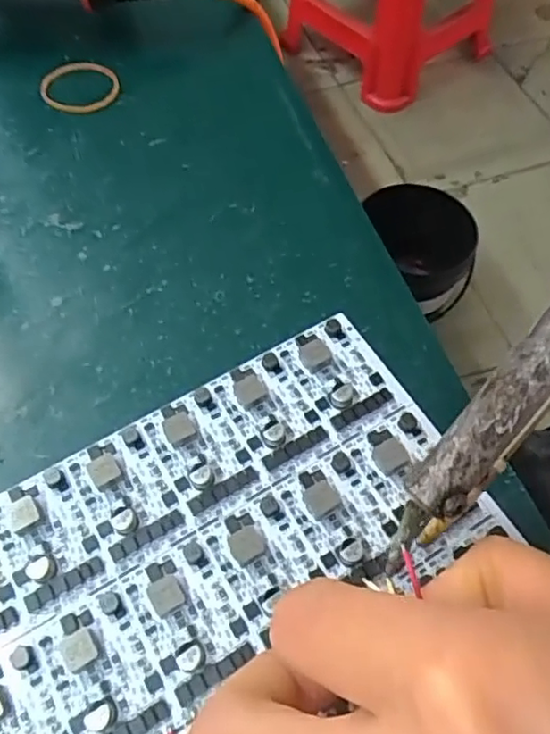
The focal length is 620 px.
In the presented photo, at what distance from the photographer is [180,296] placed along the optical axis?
21.9 cm

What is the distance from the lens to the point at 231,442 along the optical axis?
0.619ft

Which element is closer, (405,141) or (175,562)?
(175,562)

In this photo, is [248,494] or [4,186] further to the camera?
[4,186]

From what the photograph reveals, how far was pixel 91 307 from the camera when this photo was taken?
21.7 centimetres

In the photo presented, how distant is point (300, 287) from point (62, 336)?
0.084 meters

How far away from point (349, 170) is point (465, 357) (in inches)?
22.11

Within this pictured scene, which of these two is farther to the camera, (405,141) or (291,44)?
(291,44)

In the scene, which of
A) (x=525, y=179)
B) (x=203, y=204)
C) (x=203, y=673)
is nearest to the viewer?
(x=203, y=673)

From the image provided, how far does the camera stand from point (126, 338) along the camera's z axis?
8.27 inches

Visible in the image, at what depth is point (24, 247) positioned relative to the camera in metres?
0.232

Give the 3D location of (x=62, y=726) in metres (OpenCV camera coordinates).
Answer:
(-0.052, 0.088, 0.154)

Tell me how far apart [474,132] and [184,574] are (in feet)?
4.669

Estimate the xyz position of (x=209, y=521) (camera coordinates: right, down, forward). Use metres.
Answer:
(-0.019, 0.044, 0.177)

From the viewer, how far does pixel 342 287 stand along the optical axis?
0.219 meters

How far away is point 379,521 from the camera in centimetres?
17.6

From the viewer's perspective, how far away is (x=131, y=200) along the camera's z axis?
0.794 feet

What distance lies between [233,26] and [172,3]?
0.104 feet

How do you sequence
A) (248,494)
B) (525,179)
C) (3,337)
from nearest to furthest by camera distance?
(248,494) < (3,337) < (525,179)

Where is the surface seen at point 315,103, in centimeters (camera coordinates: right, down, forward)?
(9.8, -63.4, 147.0)

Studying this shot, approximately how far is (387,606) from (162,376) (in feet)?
0.380

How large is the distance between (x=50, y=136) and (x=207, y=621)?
20.7cm

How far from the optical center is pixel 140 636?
163 mm
